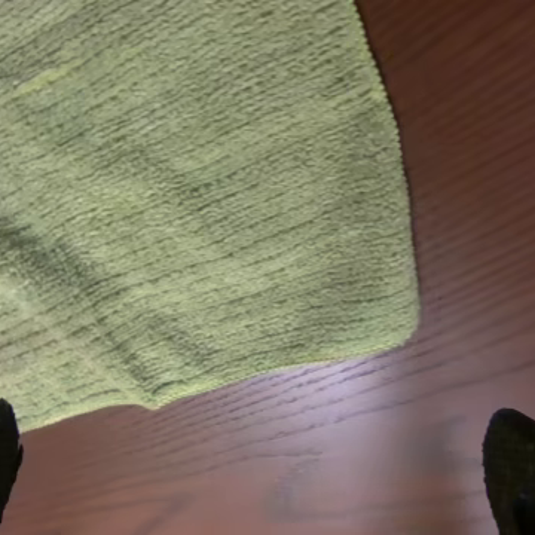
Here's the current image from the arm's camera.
Current distance from fingertips to the cloth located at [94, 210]? Answer: approximately 13.8 centimetres
